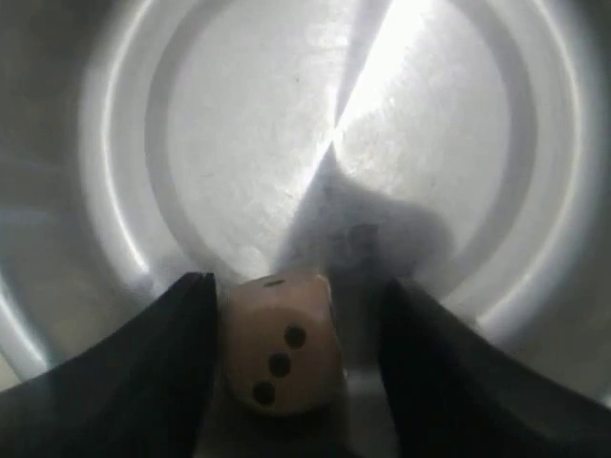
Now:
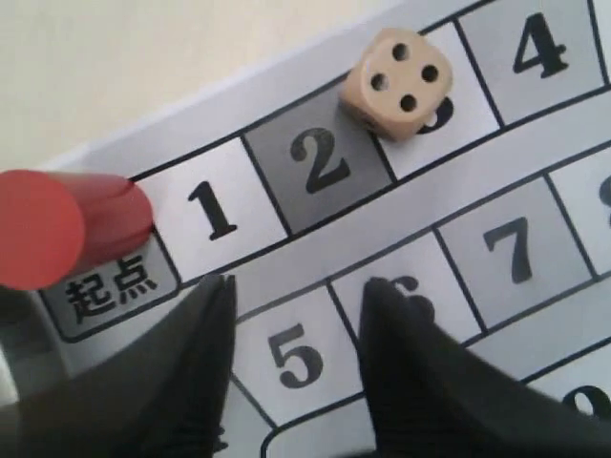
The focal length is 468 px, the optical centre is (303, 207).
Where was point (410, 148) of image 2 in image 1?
out of view
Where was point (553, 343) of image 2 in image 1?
out of view
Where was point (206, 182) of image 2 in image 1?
out of view
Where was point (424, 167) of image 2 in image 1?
out of view
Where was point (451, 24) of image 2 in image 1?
out of view
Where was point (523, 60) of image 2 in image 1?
out of view
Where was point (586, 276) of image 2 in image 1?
out of view
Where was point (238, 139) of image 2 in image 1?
out of view
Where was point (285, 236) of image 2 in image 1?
out of view
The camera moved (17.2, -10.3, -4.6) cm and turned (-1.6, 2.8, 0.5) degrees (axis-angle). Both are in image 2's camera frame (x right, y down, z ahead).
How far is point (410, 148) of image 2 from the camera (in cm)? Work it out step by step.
In image 1: out of view, so can't triangulate
Estimated depth ≈ 17.8 cm
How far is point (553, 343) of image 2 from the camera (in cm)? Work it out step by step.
In image 1: out of view, so can't triangulate
Estimated depth ≈ 17.9 cm
